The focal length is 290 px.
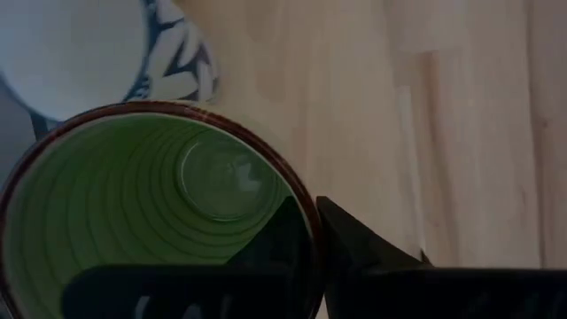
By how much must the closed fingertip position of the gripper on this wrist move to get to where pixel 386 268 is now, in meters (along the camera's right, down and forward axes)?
(0.010, 0.002, -0.053)

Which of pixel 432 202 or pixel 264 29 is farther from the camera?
pixel 432 202

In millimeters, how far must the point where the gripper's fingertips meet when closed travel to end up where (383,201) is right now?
126

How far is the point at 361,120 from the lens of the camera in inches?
8.41

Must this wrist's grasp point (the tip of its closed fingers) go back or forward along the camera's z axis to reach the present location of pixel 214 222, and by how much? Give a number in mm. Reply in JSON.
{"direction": "forward", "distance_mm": 53}

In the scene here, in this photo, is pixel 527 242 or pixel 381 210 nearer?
pixel 381 210

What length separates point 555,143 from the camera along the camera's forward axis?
0.23m

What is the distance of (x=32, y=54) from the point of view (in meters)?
0.13

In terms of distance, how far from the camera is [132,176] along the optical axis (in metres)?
0.14

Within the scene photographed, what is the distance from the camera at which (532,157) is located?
238 millimetres

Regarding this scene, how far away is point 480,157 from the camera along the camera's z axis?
0.24 m

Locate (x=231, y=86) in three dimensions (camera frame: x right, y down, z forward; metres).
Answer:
(-0.042, -0.060, 0.226)

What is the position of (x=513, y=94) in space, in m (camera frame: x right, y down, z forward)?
(0.189, -0.056, 0.235)

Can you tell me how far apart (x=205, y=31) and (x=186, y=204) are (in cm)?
14.2

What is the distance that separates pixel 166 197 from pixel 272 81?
0.12 metres

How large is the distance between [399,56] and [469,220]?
6.16 inches

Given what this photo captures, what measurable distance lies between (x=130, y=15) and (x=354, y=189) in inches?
6.92

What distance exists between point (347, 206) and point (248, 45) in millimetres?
146

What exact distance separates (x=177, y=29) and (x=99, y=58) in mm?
41

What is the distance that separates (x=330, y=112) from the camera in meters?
0.22

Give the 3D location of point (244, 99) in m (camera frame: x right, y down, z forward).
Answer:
(-0.032, -0.049, 0.226)

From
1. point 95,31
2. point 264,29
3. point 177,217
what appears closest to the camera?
point 95,31

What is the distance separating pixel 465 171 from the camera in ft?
0.81

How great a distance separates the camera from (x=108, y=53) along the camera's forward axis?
0.416ft

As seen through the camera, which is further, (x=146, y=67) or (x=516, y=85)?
(x=516, y=85)

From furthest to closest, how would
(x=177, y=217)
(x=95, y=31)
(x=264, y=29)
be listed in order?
(x=264, y=29), (x=177, y=217), (x=95, y=31)

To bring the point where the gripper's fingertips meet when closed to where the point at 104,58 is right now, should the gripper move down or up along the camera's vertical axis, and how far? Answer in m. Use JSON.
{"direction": "up", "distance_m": 0.066}
